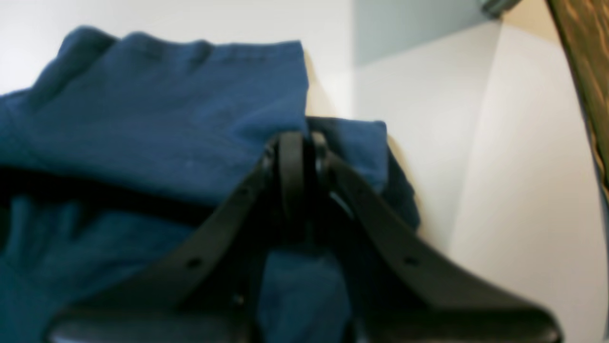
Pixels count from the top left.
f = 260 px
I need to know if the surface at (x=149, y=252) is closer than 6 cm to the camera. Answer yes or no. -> no
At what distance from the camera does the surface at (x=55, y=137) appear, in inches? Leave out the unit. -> 5.6
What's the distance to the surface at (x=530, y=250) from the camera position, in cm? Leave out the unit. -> 19.7
